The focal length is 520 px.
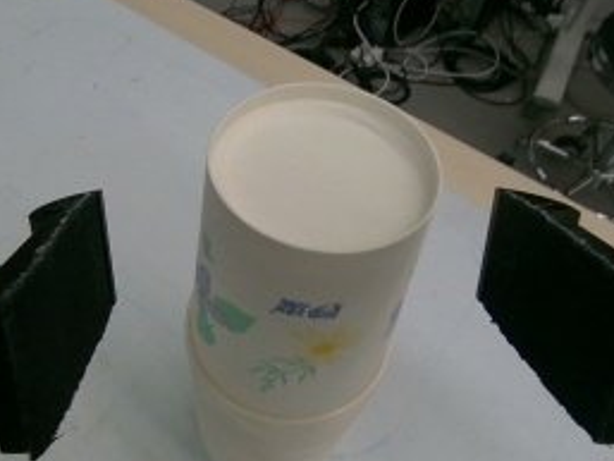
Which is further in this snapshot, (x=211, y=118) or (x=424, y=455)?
(x=211, y=118)

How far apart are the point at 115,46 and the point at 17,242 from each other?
0.21 metres

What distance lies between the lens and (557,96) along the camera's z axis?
1463mm

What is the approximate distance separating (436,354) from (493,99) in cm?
140.9

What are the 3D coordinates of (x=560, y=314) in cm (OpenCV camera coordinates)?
(4.3, 1.5, 9.3)

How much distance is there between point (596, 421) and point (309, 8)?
181.4cm

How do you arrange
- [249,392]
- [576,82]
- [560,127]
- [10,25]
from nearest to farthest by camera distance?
[249,392] → [10,25] → [560,127] → [576,82]

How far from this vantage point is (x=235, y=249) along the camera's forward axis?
4.72 inches

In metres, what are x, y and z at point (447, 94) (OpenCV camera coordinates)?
(0.397, -0.388, 1.546)

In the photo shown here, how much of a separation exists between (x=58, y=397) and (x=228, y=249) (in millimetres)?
51

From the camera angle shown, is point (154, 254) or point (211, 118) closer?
point (154, 254)

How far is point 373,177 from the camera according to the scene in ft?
0.43

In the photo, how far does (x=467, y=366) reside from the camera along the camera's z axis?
0.974 feet

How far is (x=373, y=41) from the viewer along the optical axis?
1.62 m

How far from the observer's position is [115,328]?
28.0cm

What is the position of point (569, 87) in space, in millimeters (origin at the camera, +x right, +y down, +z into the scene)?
(746, -409, 1579)

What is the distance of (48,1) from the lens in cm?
46.2

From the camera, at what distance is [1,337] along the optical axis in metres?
0.07

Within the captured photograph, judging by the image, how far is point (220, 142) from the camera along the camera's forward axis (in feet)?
0.42

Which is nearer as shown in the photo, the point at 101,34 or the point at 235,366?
the point at 235,366

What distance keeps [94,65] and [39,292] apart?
390 mm

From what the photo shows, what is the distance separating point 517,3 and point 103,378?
192.4cm

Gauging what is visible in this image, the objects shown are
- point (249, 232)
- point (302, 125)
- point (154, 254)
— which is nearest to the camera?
point (249, 232)
